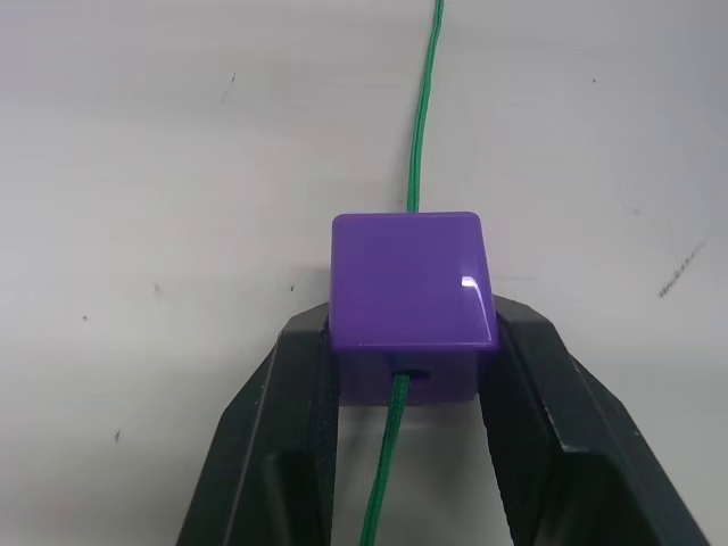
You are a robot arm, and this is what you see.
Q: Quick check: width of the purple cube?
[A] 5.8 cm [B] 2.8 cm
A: [B] 2.8 cm
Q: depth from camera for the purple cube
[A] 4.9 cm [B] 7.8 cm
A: [B] 7.8 cm
